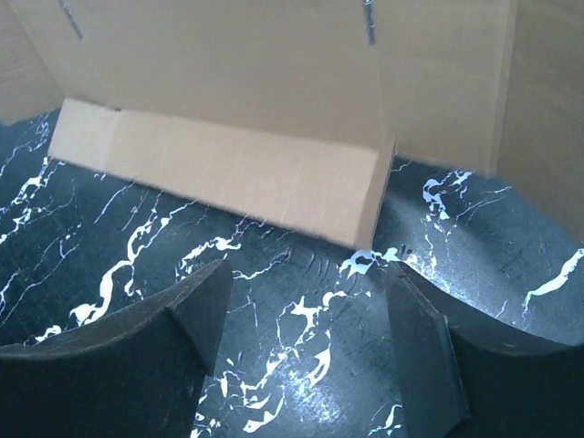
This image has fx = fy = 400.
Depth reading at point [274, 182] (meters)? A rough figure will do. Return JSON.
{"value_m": 0.27}
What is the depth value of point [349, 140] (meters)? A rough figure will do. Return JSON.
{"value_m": 0.24}
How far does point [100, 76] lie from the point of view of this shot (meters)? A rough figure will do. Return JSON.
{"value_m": 0.32}
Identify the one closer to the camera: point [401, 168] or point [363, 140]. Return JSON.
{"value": "point [363, 140]"}
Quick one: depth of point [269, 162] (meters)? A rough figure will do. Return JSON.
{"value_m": 0.27}
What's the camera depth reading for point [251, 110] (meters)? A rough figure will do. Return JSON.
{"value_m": 0.27}
